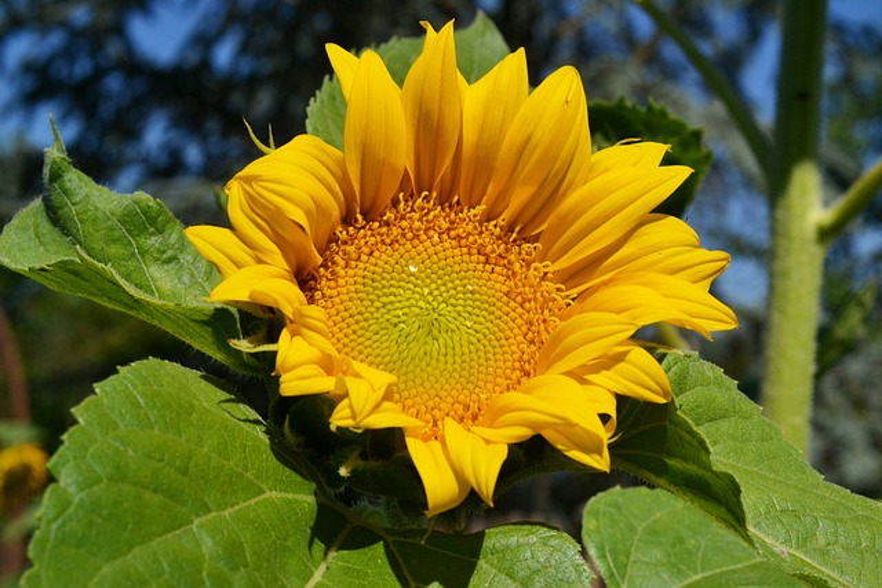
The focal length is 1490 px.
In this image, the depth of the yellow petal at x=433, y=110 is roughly 44.9 centimeters.
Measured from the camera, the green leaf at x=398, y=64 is 53.2 centimeters away.
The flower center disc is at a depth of 45.3 centimeters.
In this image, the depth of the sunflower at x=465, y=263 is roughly 47.2 centimeters.
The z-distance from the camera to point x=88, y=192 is 46.1 centimeters.
